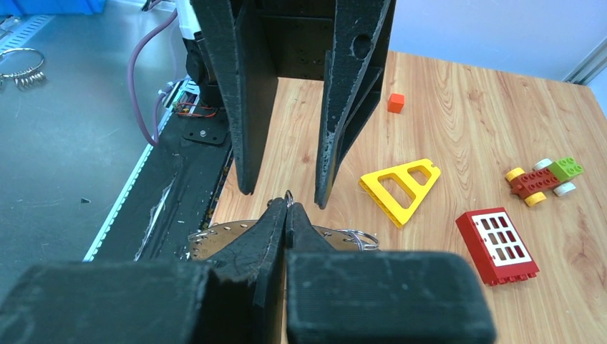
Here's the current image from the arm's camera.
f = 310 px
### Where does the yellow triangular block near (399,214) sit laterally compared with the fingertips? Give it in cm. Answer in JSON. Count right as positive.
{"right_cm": 15.1}

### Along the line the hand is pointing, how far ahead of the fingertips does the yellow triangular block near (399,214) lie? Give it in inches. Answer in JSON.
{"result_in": 6.2}

